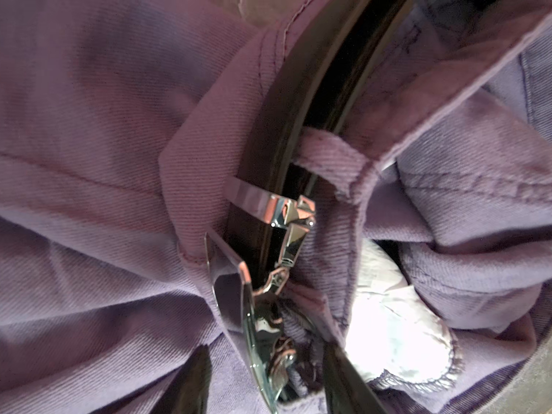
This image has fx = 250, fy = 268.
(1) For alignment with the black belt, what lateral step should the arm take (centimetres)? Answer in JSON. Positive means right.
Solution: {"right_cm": 1.7}
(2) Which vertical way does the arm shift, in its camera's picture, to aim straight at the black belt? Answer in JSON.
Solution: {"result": "up"}
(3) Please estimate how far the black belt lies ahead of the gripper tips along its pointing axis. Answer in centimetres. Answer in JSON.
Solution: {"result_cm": 2.0}
